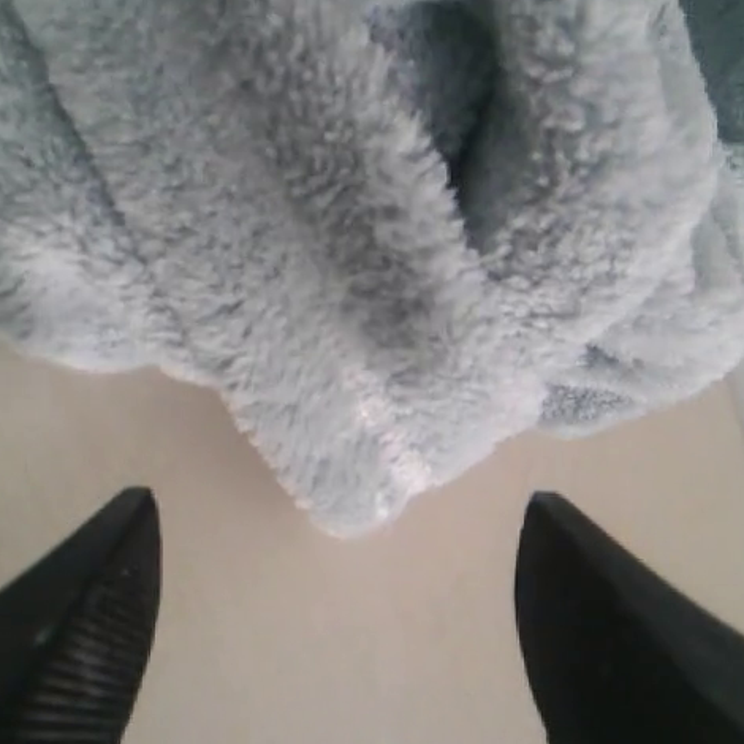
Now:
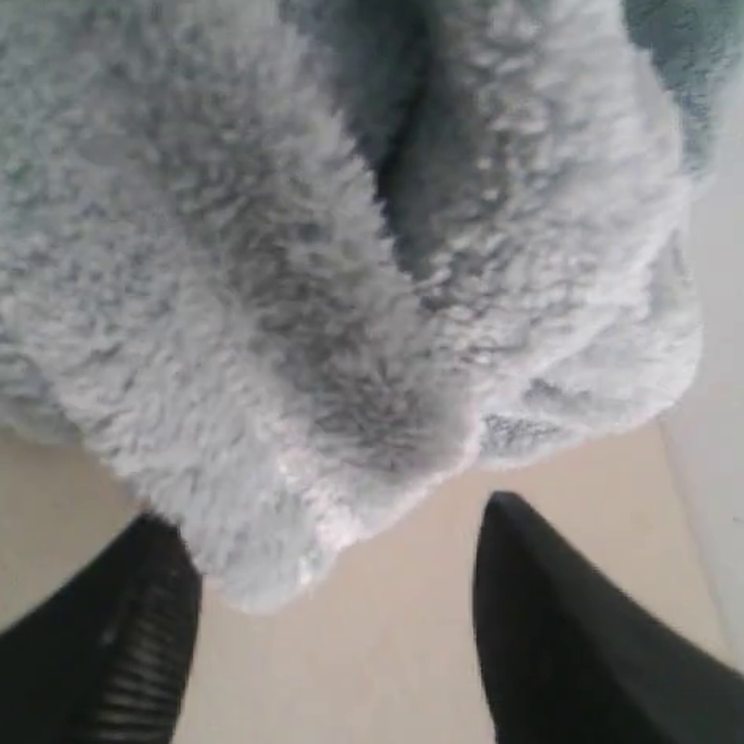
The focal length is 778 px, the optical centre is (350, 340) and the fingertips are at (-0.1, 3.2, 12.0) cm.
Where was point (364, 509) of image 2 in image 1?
[432, 456]
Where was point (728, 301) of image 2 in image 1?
out of view
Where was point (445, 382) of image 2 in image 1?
[507, 344]
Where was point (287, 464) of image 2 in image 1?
[367, 410]
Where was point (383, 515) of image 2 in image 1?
[450, 464]
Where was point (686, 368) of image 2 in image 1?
[735, 342]
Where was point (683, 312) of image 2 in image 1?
[731, 291]
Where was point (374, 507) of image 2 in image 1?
[441, 455]
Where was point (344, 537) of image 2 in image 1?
[415, 481]
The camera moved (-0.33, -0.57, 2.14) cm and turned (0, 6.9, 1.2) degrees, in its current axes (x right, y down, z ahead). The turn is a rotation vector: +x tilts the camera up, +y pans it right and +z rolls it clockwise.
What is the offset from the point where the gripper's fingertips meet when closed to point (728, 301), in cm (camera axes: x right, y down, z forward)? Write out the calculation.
Same point in image 1: out of view, so can't triangulate
Estimated depth ≈ 25.9 cm
Right of the camera = (x − centre x) × depth ÷ focal length = (728 − 350) × 25.9 ÷ 778 = 12.6 cm
Down from the camera = (y − centre y) × depth ÷ focal length = (301 − 340) × 25.9 ÷ 778 = -1.3 cm
From the fingertips = (right, down, depth) − fingertips = (12.6, -1.3, 25.9) − (-0.1, 3.2, 12.0) = (12.7, -4.5, 13.9) cm
Between the fingers? no
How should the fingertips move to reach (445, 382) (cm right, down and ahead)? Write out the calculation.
Same point in image 1: (507, 344)
Lens distortion: small
With the camera's turn undone = (507, 344) rotated by (0, -6.9, -1.2) degrees = (411, 342)
Parallax in y = 342 − 382 = -40 px
Pixels from centre = 342 − 340 = 2 px
Depth = (focal length × move down − pixels from centre × move ahead) ÷ parallax = (778 × (-0.57) − 2 × 2.14) ÷ (-40) = (-443.46 − 4.28) ÷ (-40) = -447.74 ÷ (-40) = 11.2 cm
Right of the camera = (x − centre x) × depth ÷ focal length = (445 − 350) × 11.2 ÷ 778 = 1.4 cm
Down from the camera = (y − centre y) × depth ÷ focal length = (382 − 340) × 11.2 ÷ 778 = 0.6 cm
From the fingertips = (right, down, depth) − fingertips = (1.4, 0.6, 11.2) − (-0.1, 3.2, 12.0) = (1.5, -2.6, -0.8) cm
Between the fingers? no
